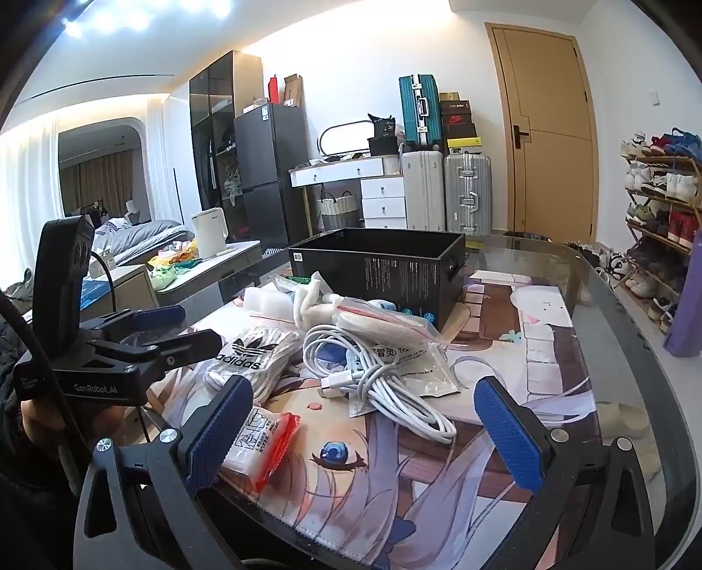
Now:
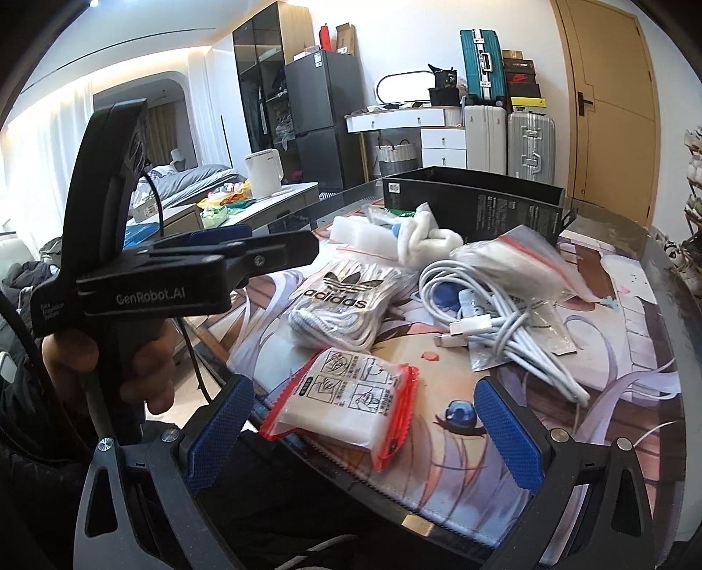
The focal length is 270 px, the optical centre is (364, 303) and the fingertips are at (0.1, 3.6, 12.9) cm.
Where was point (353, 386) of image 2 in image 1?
[240, 429]
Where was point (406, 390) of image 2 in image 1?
[284, 433]
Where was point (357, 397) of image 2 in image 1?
[242, 437]
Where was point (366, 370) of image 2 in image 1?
[251, 418]
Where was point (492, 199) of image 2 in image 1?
[376, 260]
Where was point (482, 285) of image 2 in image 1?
[353, 344]
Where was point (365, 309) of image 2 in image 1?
[259, 369]
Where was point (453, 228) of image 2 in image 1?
[341, 291]
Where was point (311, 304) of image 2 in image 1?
[219, 367]
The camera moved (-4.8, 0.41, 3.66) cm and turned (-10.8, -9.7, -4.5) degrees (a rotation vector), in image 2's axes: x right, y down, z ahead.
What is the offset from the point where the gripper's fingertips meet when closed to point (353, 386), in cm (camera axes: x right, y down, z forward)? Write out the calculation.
Match in image 1: (240, 429)
Lens distortion: too large to triangulate
Depth by eye ~ 11.9 cm
Right of the camera = (x - centre x) * depth / focal length = (353 - 364) * 11.9 / 270 = -0.5 cm
Down from the camera = (y - centre y) * depth / focal length = (386 - 303) * 11.9 / 270 = 3.7 cm
Offset = (right, down, depth) - fingertips = (-0.5, 3.7, 11.9) - (0.1, 3.6, 12.9) = (-0.6, 0.1, -1.0) cm
Between the fingers? yes
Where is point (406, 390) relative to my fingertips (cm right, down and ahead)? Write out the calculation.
Match in image 1: (284, 433)
Lens distortion: too large to triangulate
Depth by eye ~ 12.6 cm
Right of the camera = (x - centre x) * depth / focal length = (406 - 364) * 12.6 / 270 = 2.0 cm
Down from the camera = (y - centre y) * depth / focal length = (390 - 303) * 12.6 / 270 = 4.1 cm
Offset = (right, down, depth) - fingertips = (2.0, 4.1, 12.6) - (0.1, 3.6, 12.9) = (1.9, 0.5, -0.3) cm
Between the fingers? yes
